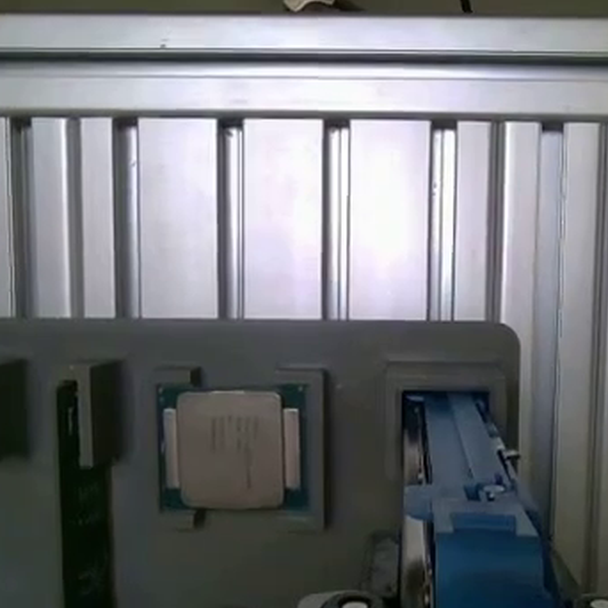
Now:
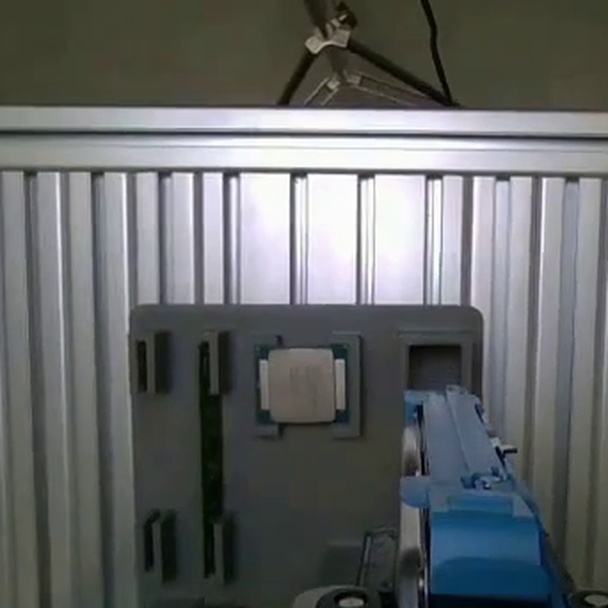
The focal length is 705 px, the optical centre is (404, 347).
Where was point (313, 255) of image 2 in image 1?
[255, 245]
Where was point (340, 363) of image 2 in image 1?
[292, 414]
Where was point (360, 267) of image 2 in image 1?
[328, 264]
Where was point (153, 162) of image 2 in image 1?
[3, 102]
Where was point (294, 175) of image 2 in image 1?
[224, 121]
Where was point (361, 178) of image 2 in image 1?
[330, 126]
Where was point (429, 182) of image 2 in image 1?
[436, 132]
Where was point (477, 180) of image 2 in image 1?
[511, 128]
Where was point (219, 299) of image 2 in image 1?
[107, 314]
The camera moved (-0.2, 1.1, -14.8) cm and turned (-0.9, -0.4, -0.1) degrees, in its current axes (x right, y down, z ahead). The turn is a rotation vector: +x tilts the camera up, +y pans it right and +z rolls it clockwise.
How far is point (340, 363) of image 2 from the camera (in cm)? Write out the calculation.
In image 1: (292, 414)
Lens distortion: small
Corrected for the turn = (292, 414) rotated by (0.9, 0.4, 0.1) degrees = (297, 403)
Shift in x = 297 - 340 = -43 px
Pixels from centre = 297 - 404 = -107 px
Depth = (focal length × move right - pixels from centre × move ahead) / shift = (705 × (-0.2) - (-107) × (-14.8)) / (-43) = (-141 - 1583.6) / (-43) = -1724.6 / (-43) = 40.1 cm
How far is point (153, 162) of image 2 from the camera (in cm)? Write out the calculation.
In image 1: (3, 102)
Lens distortion: small
Corrected for the turn = (3, 102) rotated by (0.9, 0.4, 0.1) degrees = (8, 90)
Shift in x = 8 - 153 = -145 px
Pixels from centre = 8 - 404 = -396 px
Depth = (focal length × move right - pixels from centre × move ahead) / shift = (705 × (-0.2) - (-396) × (-14.8)) / (-145) = (-141 - 5860.8) / (-145) = -6001.8 / (-145) = 41.4 cm
